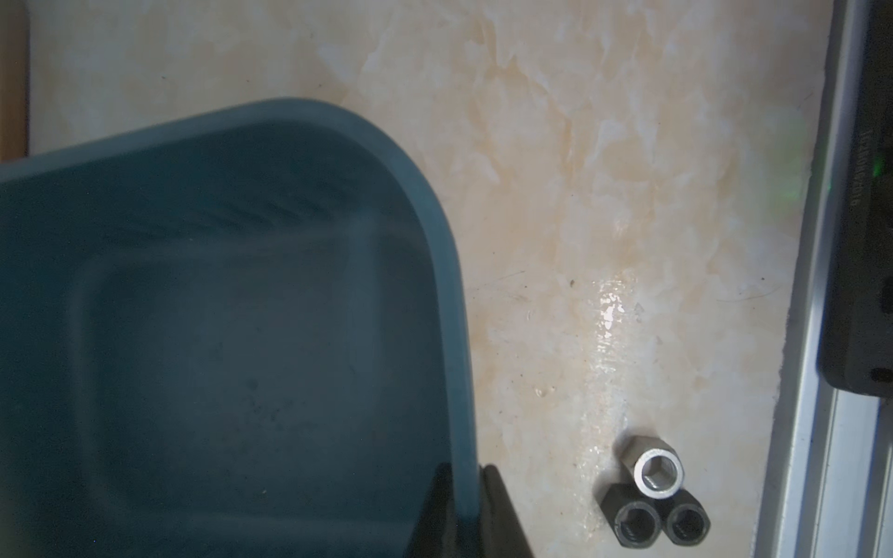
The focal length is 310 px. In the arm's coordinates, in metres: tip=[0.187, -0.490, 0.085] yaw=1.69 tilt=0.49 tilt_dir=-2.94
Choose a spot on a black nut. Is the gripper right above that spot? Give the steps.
Black nut: pixel (628, 508)
Spot straight below the gripper: (457, 473)
Error right in the image ≈ 0.080 m
Error up in the image ≈ -0.046 m
Image right, in the arm's axes = (cos(yaw), sin(yaw)) = (cos(1.69), sin(1.69)) = (-0.119, 0.993)
Image up, in the arm's axes = (-sin(yaw), cos(yaw)) = (-0.993, -0.119)
Move = error right * image right + error up * image up = 0.080 * (-0.119, 0.993) + (-0.046) * (-0.993, -0.119) = (0.036, 0.085) m
Goal = tip + move = (0.187, -0.490) + (0.036, 0.085) = (0.223, -0.405) m
Distance to move = sqrt(0.036^2 + 0.085^2) = 0.092 m
Lined up (within 0.02 m)? 0.092 >= 0.02, so no
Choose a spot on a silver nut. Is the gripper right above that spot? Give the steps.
Silver nut: pixel (649, 458)
Spot straight below the gripper: (457, 473)
Error right in the image ≈ 0.092 m
Error up in the image ≈ -0.024 m, ignoring height (the point only appears above the landing spot because of the viewpoint)
Image right, in the arm's axes = (cos(yaw), sin(yaw)) = (cos(1.69), sin(1.69)) = (-0.119, 0.993)
Image up, in the arm's axes = (-sin(yaw), cos(yaw)) = (-0.993, -0.119)
Move = error right * image right + error up * image up = 0.092 * (-0.119, 0.993) + (-0.024) * (-0.993, -0.119) = (0.013, 0.094) m
Goal = tip + move = (0.187, -0.490) + (0.013, 0.094) = (0.200, -0.396) m
Distance to move = sqrt(0.013^2 + 0.094^2) = 0.095 m
Lined up (within 0.02 m)? 0.095 >= 0.02, so no
